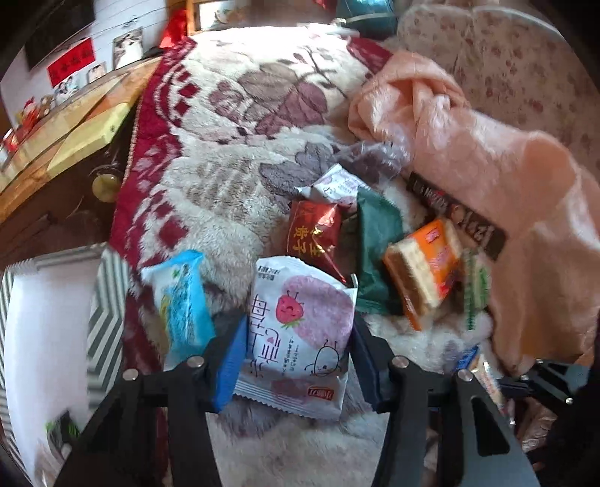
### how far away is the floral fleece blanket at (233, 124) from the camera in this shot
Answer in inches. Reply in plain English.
The floral fleece blanket at (233, 124) lies at roughly 10.9 in from the camera.

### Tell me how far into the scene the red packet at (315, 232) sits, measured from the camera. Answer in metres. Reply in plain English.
From the lens, the red packet at (315, 232) is about 0.150 m away.

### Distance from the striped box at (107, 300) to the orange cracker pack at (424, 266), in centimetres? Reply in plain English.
A straight line from the orange cracker pack at (424, 266) to the striped box at (107, 300) would be 21.9 cm long.

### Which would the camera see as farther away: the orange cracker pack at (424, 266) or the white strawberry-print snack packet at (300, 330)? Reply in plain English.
Of the orange cracker pack at (424, 266) and the white strawberry-print snack packet at (300, 330), the more distant from the viewpoint is the orange cracker pack.

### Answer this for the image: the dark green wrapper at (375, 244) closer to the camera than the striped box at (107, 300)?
no

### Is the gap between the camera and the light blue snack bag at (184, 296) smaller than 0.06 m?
no

